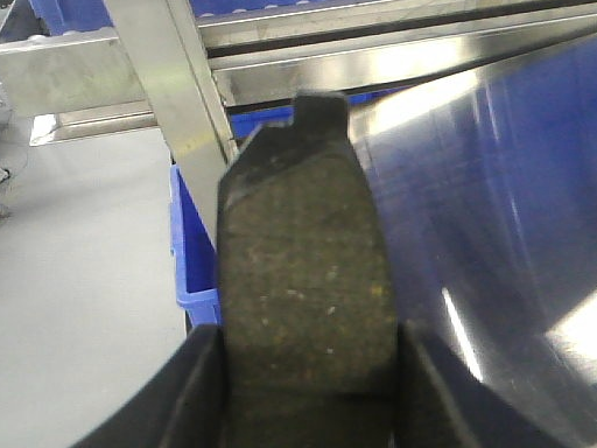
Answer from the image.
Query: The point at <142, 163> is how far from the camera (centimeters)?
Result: ~202.2 centimeters
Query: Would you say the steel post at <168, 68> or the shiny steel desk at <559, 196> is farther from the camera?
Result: the steel post
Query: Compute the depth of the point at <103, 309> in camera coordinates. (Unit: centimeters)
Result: ~157.5 centimeters
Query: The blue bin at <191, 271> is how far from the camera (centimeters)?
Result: ~88.4 centimeters
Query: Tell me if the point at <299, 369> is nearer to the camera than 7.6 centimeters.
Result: no
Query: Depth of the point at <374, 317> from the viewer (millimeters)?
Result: ~110 millimeters
